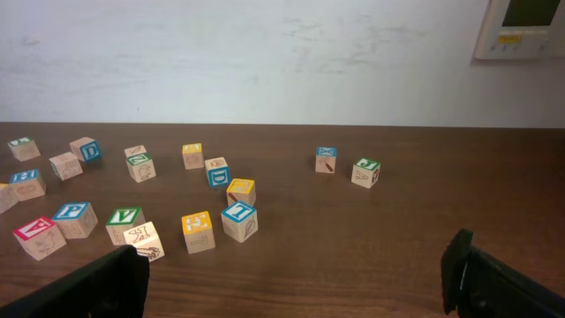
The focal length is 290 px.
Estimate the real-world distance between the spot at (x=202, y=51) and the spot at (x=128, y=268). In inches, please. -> The distance separating the spot at (x=202, y=51) and the spot at (x=128, y=268) is roughly 22.0 inches.
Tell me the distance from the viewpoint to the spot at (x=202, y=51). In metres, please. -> Looking through the camera, the spot at (x=202, y=51) is about 0.573 metres away.
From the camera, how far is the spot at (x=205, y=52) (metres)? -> The depth of the spot at (x=205, y=52) is 0.573 metres.
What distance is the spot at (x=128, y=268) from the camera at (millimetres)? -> The range from the camera to the spot at (x=128, y=268) is 83 millimetres.
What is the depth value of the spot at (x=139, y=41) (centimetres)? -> The spot at (x=139, y=41) sits 56.9 centimetres from the camera.
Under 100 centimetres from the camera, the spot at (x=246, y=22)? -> yes
